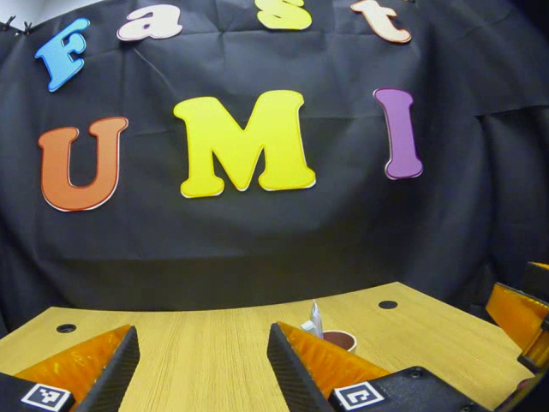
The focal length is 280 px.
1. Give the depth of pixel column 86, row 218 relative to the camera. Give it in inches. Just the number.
18.1
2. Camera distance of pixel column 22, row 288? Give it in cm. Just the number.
41.8
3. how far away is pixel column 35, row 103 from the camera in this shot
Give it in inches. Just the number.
16.1
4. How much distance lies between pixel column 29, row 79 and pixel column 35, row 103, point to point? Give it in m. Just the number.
0.104
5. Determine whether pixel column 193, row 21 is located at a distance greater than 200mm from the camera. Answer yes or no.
yes
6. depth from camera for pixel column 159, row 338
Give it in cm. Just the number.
42.9
